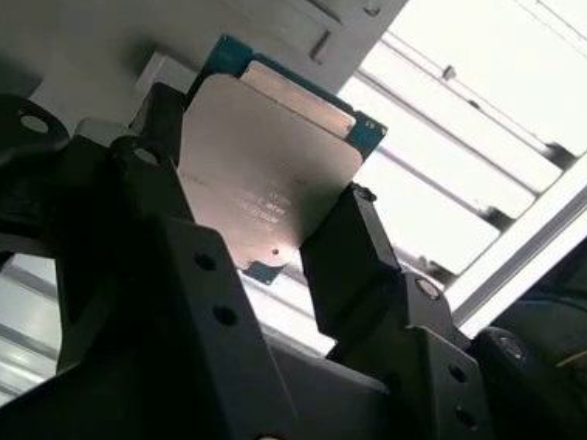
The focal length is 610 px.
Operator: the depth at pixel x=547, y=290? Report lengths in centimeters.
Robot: About 133.1cm from the camera.
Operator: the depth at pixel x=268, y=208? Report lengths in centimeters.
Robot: About 14.7cm from the camera.
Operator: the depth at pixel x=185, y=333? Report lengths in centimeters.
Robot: About 7.1cm from the camera.
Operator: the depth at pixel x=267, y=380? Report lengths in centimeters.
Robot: About 7.1cm from the camera.
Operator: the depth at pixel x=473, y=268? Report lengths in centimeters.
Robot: About 32.3cm from the camera.
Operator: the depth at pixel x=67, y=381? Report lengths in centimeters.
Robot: About 6.8cm from the camera.
